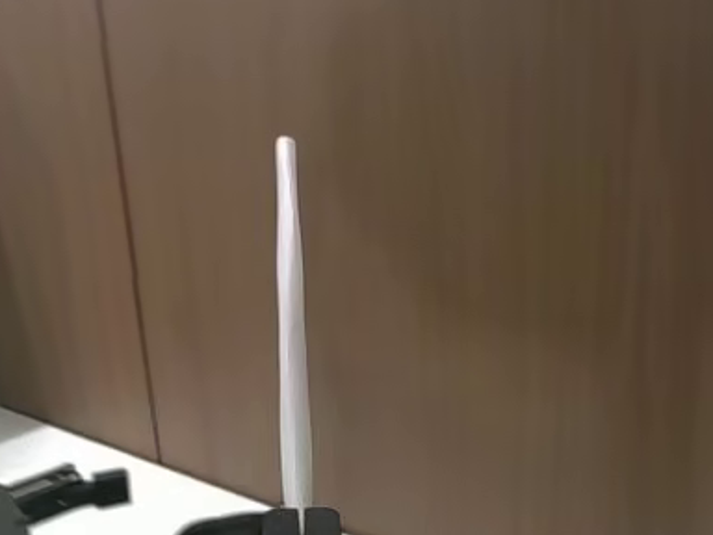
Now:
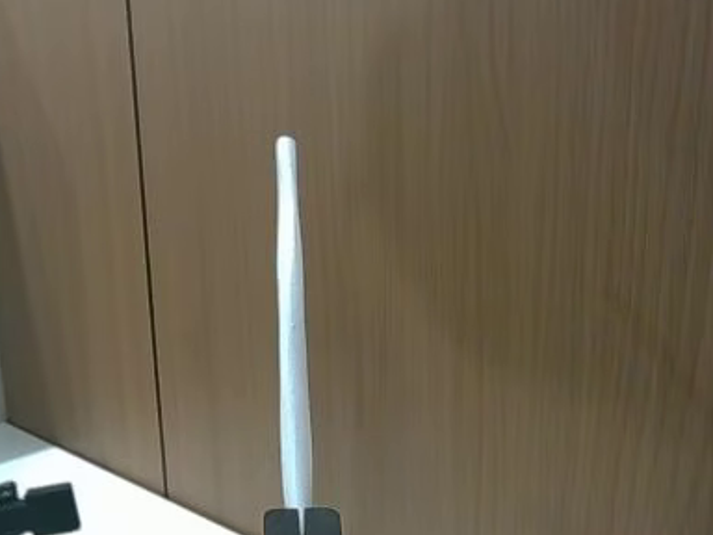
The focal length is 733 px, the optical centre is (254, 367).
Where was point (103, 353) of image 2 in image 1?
[91, 333]
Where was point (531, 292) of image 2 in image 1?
[488, 257]
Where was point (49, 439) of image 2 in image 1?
[43, 419]
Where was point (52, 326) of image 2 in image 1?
[39, 309]
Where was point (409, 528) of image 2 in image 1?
[389, 477]
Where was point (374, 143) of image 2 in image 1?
[340, 126]
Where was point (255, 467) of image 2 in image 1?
[244, 431]
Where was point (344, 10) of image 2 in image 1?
[307, 2]
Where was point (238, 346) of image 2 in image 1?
[222, 319]
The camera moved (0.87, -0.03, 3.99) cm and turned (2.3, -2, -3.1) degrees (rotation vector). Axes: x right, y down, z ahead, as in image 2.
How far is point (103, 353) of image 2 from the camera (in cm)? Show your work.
In image 1: (91, 333)
Lens distortion: small
Without the rotation = (91, 333) rotated by (-2.3, 2, 3.1) degrees = (119, 355)
Shift in x = 119 - 103 = 16 px
Pixels from centre = 119 - 254 = -135 px
Depth = (focal length * move right - pixels from centre * move ahead) / shift = (733 * 0.87 - (-135) * 3.99) / 16 = (637.71 - (-538.65)) / 16 = 1176.36 / 16 = 73.5 cm
